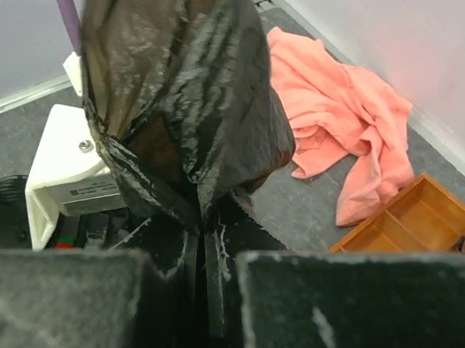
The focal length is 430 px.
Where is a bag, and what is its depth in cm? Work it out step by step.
Position in the image: (187, 120)
Edge pixels: (82, 100), (267, 49)
Apparent size = sqrt((267 - 82)^2 + (100 - 49)^2) = 192 px
Physical size: about 4.4 cm
Distance from the camera = focal length * physical size / apparent size = 430 * 4.4 / 192 = 9.9 cm
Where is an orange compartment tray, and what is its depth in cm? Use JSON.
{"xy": [422, 222], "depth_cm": 58.6}
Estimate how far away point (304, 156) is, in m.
0.642
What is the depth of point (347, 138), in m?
0.646
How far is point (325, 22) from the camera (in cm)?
83.1
